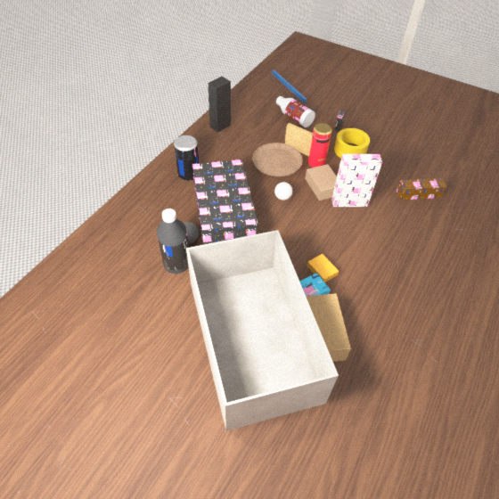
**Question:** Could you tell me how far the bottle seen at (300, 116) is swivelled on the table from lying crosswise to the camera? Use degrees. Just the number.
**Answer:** 48

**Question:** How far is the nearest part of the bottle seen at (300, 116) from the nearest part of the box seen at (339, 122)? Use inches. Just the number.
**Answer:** 3

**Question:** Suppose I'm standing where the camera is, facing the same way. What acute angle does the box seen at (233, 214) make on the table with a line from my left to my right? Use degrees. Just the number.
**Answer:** 80

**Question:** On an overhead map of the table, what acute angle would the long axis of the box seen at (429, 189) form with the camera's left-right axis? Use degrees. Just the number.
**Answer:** 6

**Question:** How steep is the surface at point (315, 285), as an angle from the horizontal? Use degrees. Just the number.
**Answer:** 0

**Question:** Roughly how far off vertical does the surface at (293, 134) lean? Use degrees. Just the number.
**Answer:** 0

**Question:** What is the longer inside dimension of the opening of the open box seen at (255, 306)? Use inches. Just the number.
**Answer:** 14

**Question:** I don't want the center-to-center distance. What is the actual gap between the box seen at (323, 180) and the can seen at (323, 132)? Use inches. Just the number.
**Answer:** 1

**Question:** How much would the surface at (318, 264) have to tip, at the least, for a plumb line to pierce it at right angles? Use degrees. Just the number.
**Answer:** 1

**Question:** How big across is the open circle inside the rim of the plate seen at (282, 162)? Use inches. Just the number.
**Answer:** 6

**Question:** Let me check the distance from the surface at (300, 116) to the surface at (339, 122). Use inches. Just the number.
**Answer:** 5

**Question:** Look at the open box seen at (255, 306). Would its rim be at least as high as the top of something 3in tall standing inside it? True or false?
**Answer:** True.

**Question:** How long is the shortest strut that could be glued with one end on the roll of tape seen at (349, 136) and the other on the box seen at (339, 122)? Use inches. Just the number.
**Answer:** 2

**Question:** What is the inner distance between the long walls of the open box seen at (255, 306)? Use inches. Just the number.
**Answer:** 8

